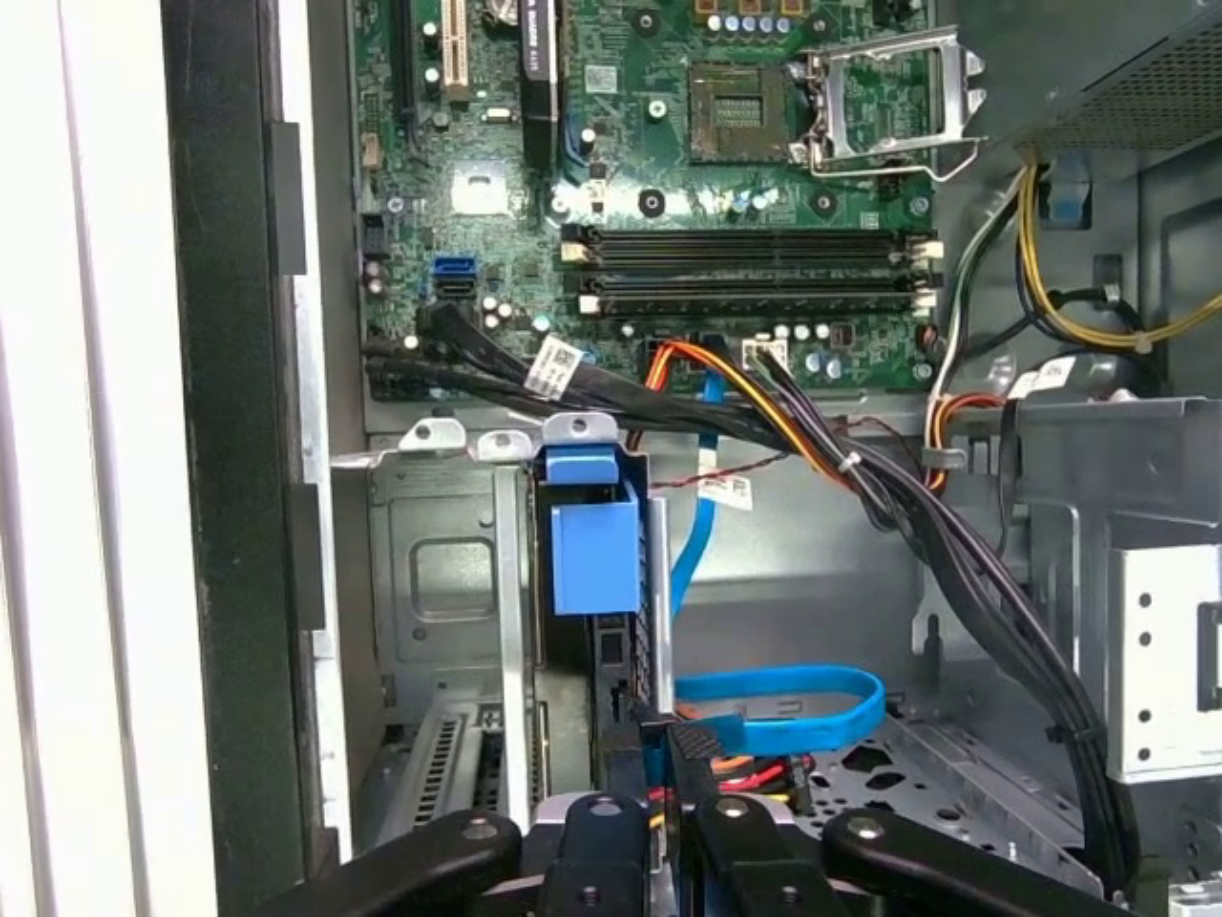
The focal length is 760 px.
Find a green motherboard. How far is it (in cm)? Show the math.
Pixel: (680, 106)
Edges: (361, 194), (930, 194)
Apparent span = 930 - 361 = 569 px
Physical span ≈ 24.2 cm
Depth = focal length × physical span / apparent span = 760 × 24.2 / 569 = 32.3 cm
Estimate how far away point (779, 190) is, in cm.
32.4
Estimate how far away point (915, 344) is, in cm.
33.3
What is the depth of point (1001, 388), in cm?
34.5
